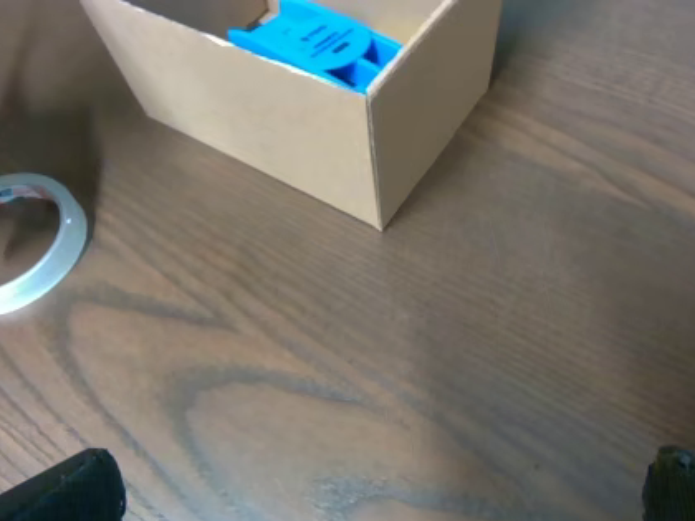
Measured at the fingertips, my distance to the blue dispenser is 32 cm.
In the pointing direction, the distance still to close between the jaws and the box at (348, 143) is 19 cm.
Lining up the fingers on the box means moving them 2 cm to the left and 3 cm up.
